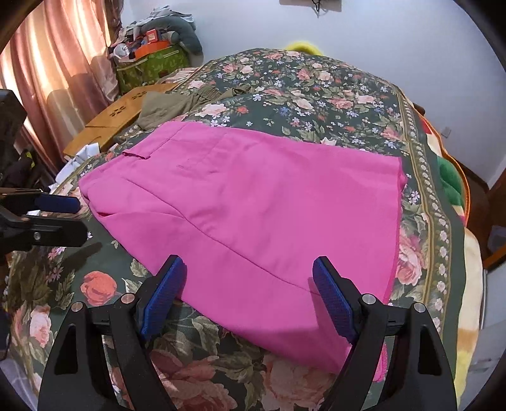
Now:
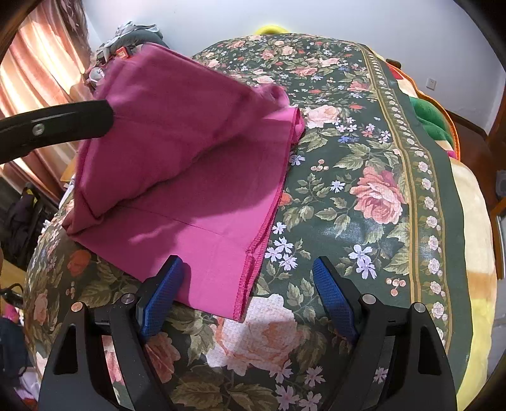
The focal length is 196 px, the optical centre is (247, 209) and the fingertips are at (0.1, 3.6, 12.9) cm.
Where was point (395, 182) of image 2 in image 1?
[420, 248]
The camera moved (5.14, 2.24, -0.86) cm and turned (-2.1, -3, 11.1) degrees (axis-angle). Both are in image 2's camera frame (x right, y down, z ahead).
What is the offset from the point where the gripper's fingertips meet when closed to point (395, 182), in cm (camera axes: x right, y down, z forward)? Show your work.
Match in image 1: (420, 248)
Lens distortion: too large to triangulate
Estimated depth ≈ 13.3 cm
Right of the camera ≈ 12.9 cm
Down from the camera ≈ -2.4 cm
Offset = (right, down, depth) - fingertips = (12.9, -2.4, 13.3) - (0.1, 3.6, 12.9) = (12.8, -6.0, 0.4) cm
Between the fingers? no
